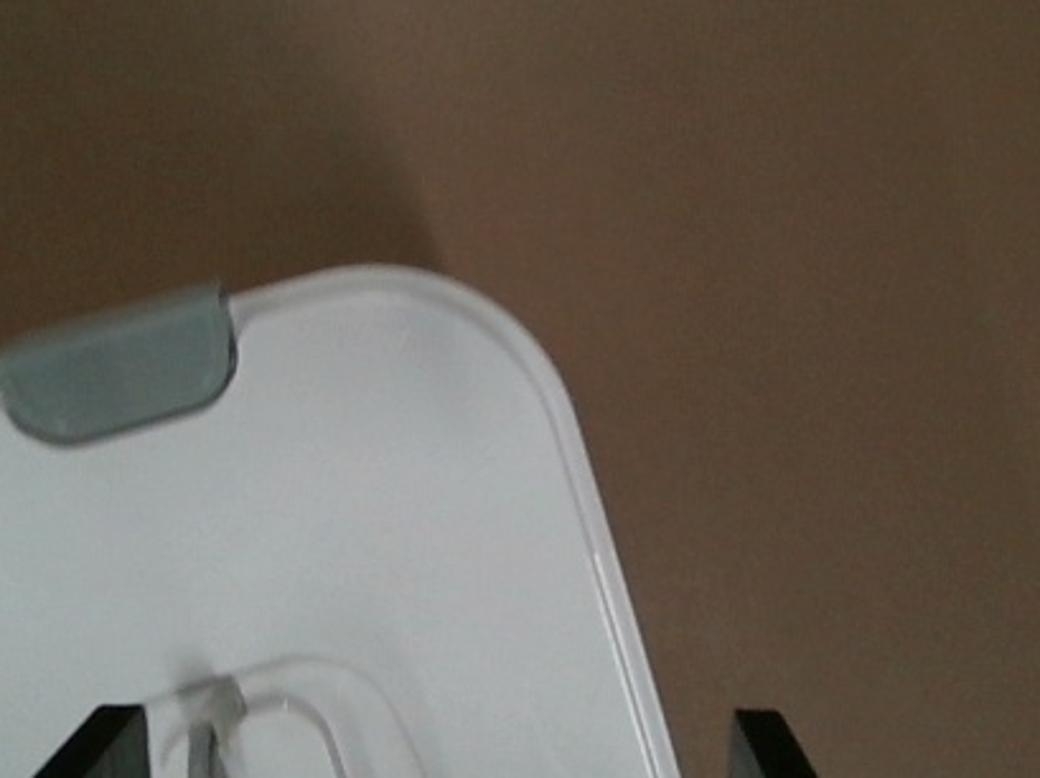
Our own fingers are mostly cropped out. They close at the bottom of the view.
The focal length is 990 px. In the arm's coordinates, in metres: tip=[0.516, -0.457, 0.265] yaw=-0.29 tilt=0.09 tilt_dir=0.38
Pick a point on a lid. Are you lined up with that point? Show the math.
Lid: pixel (344, 568)
Spot straight below the gripper: (436, 600)
Error right in the image ≈ -0.025 m
Error up in the image ≈ 0.010 m
Image right, in the arm's axes = (cos(yaw), sin(yaw)) = (cos(-0.29), sin(-0.29)) = (0.958, -0.286)
Image up, in the arm's axes = (-sin(yaw), cos(yaw)) = (0.286, 0.958)
Move = error right × image right + error up × image up = -0.025 × (0.958, -0.286) + 0.010 × (0.286, 0.958) = (-0.021, 0.017) m
New position = tip + move = (0.516, -0.457) + (-0.021, 0.017) = (0.495, -0.440) m
Distance to move = √((-0.021)² + 0.017²) = 0.027 m
Lined up (within 0.02 m)? 0.027 ≥ 0.02, so no
